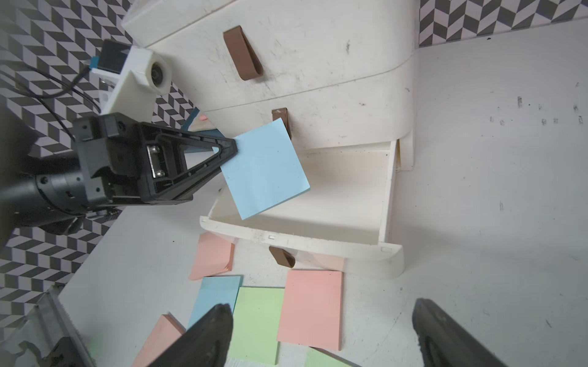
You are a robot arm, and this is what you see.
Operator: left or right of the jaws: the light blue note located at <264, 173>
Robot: Left!
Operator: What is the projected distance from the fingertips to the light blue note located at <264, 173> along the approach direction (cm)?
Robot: Still 13.7 cm.
